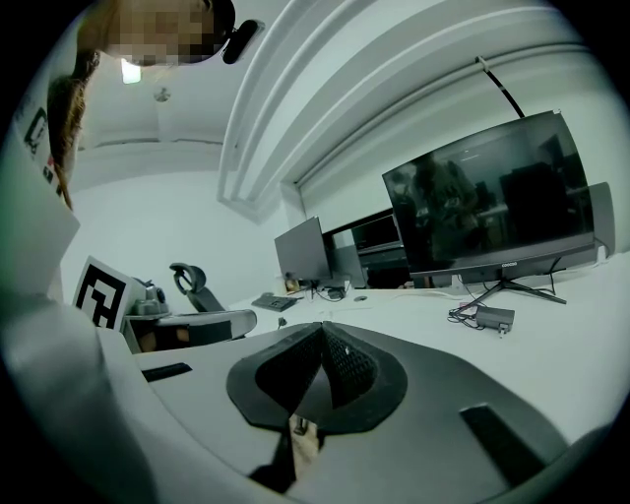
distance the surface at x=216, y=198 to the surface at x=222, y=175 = 56 centimeters.
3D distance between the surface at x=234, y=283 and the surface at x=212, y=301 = 111 centimeters.
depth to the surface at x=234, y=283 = 165 centimeters.
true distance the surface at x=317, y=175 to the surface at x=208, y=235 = 146 centimeters.
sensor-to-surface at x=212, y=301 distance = 65 centimeters.
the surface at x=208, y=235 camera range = 154 centimeters.
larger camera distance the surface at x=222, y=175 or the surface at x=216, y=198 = The surface at x=216, y=198.
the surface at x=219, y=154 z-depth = 172 centimeters.
